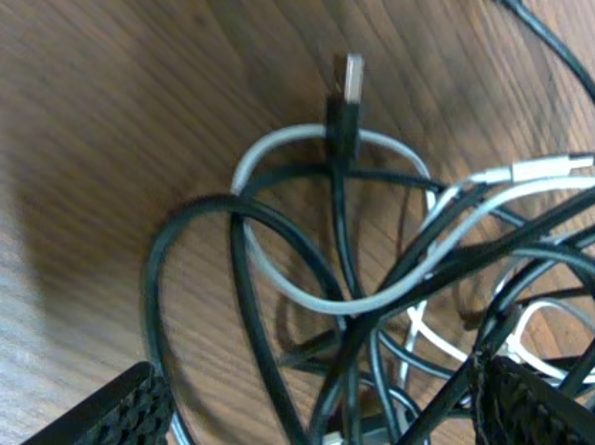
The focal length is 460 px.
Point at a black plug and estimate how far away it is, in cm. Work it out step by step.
Location: (342, 104)
Endpoints: (341, 164), (346, 54)
Apparent span = √((346 - 341)² + (164 - 54)²) = 110 px
True span ≈ 3.6 cm
Depth = focal length × true span / apparent span = 460 × 3.6 / 110 = 15.1 cm
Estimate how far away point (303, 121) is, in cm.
14.7
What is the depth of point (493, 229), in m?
0.213
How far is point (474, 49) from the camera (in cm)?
18.3
